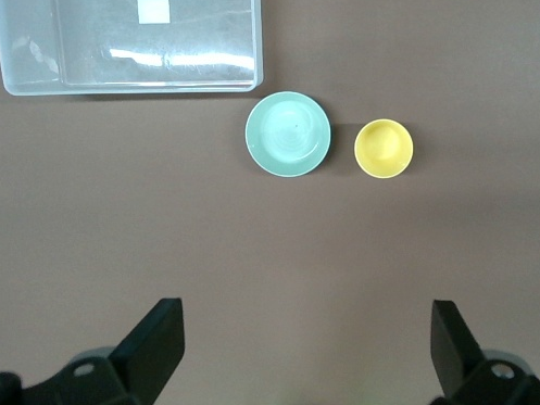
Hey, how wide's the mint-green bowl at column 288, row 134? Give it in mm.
Close to 124 mm.
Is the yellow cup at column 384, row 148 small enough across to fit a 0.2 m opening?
yes
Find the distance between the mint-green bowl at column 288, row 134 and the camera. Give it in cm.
Approximately 63.2 cm.
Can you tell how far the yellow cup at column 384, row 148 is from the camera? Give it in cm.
Somewhere near 59.0 cm.
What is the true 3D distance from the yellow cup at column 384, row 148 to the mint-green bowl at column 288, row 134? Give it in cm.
Roughly 14.6 cm in a straight line.
